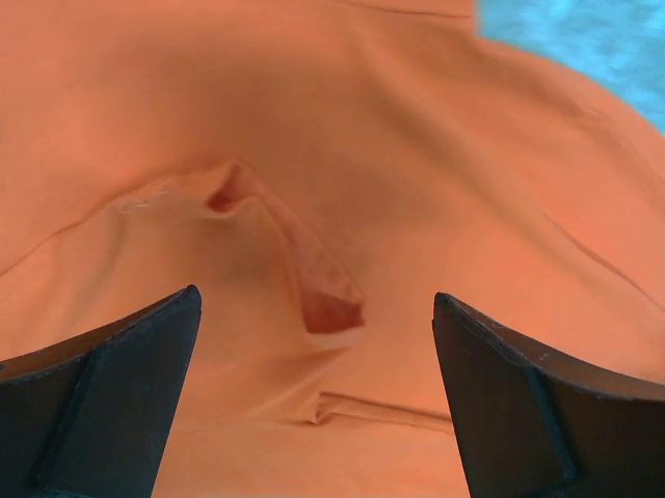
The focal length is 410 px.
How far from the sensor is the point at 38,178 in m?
0.158

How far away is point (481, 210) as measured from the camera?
0.236 m

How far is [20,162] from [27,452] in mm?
130

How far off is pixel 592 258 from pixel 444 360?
216 mm

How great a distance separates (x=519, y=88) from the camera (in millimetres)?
207

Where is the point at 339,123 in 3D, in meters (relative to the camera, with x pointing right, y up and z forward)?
(0.004, 0.059, 0.186)

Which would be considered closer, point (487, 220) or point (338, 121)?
point (338, 121)

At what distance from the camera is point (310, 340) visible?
23.9 centimetres

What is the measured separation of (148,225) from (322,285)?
94 mm

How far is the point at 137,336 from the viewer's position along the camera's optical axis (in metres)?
0.103

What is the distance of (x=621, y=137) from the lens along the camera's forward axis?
24.4cm

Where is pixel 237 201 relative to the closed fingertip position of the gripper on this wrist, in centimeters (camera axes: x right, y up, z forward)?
(-3.7, 4.1, 3.9)

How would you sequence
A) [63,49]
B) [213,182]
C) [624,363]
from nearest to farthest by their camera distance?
[63,49], [213,182], [624,363]

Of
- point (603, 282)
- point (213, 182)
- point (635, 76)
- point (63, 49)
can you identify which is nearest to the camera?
point (63, 49)

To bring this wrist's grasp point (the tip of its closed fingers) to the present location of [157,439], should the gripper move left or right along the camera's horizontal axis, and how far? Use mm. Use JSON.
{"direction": "left", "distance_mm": 44}

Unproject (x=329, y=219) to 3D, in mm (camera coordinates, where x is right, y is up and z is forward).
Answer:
(-1, 16, 207)

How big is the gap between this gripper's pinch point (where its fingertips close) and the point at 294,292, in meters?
0.072

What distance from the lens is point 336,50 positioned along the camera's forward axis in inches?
6.75

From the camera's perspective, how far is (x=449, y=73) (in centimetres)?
19.2

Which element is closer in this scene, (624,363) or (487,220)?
(487,220)

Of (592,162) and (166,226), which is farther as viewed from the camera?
(592,162)

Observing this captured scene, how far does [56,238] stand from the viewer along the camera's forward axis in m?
0.170

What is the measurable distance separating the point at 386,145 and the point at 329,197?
0.122 feet

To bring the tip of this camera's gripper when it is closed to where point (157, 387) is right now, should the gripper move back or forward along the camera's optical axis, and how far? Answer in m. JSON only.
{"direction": "back", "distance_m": 0.034}

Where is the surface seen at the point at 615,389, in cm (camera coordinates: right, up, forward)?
(4.5, -2.2, 6.4)

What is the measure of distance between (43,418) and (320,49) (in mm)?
158

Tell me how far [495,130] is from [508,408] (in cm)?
16.9
